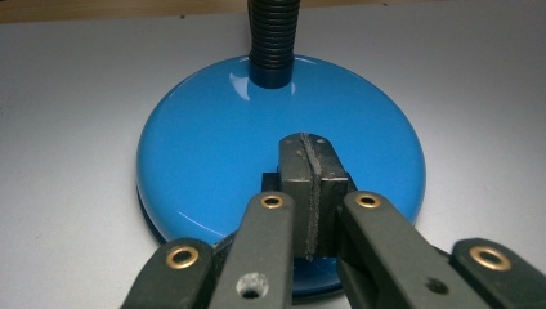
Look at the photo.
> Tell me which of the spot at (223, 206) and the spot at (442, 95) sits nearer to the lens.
The spot at (223, 206).
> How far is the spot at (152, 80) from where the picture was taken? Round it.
~0.19 metres.
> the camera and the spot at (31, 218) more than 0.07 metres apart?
Yep.
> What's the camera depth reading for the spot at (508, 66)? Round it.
~0.22 metres.
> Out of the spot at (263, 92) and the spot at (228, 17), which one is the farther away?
The spot at (228, 17).
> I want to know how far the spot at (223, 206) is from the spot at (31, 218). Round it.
~0.09 metres.
